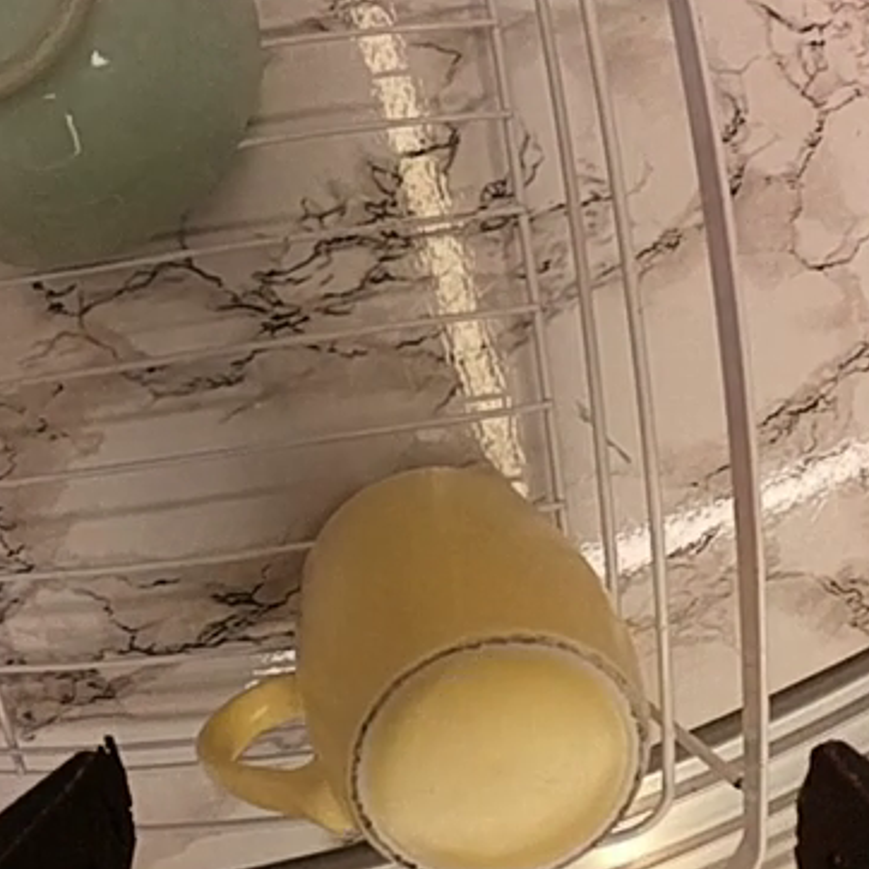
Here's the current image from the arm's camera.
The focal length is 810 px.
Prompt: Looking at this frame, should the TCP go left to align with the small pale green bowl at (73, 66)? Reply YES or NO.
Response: YES

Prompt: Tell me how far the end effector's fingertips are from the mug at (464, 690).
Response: 3.7 centimeters in a straight line.

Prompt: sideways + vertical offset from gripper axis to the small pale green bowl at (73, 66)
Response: It's 9.0 centimeters to the left and 8.6 centimeters up in the gripper's frame.

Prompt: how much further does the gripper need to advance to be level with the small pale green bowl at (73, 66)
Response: It's 11.8 centimeters.

